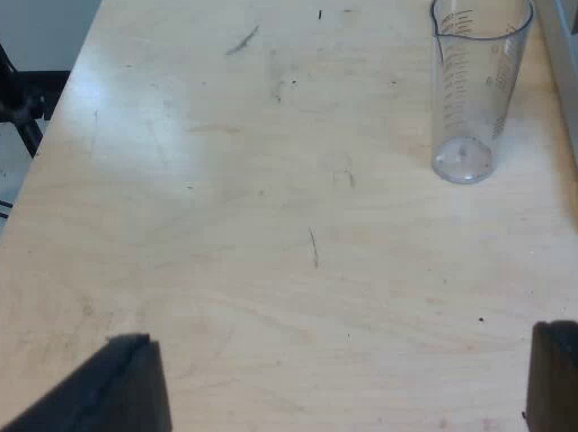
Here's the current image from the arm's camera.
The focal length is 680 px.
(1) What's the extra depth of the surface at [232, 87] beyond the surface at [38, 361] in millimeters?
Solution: 130 mm
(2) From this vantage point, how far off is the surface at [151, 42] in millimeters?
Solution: 558 mm
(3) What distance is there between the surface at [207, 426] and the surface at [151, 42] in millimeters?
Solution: 332 mm
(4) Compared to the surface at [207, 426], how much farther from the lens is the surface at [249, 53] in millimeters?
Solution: 191 mm
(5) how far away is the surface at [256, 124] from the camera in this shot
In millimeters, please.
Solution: 483 mm
